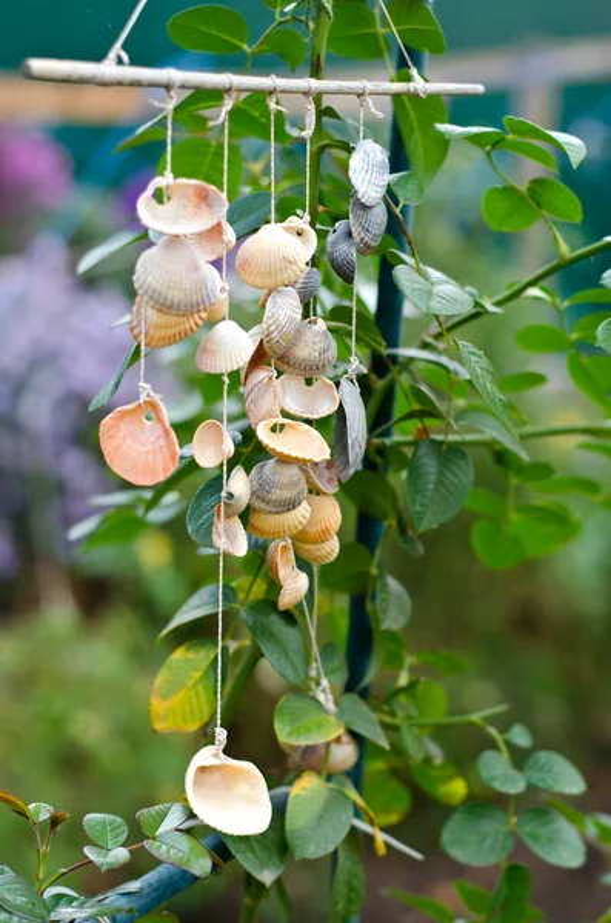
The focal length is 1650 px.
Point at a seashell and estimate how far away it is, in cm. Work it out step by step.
Position in the image: (350, 431)
Edges: (343, 482), (350, 380)
Size in pixels = sqrt((350 - 343)**2 + (482 - 380)**2) = 102 px
Physical size ~ 4.0 cm
Depth = focal length * physical size / size in pixels = 1650 * 4.0 / 102 = 64.7 cm
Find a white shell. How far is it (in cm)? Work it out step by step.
Position in the image: (228, 794)
Edges: (193, 759), (265, 829)
Size in pixels = sqrt((265 - 193)**2 + (829 - 759)**2) = 100 px
Physical size ~ 3.8 cm
Depth = focal length * physical size / size in pixels = 1650 * 3.8 / 100 = 62.7 cm
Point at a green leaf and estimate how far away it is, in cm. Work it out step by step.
Position in the image: (487, 383)
Edges: (462, 340), (516, 437)
Size in pixels = sqrt((516 - 462)**2 + (437 - 340)**2) = 111 px
Physical size ~ 4.4 cm
Depth = focal length * physical size / size in pixels = 1650 * 4.4 / 111 = 65.4 cm
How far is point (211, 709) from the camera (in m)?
0.69
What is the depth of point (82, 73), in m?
0.57
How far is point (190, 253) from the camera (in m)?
0.59
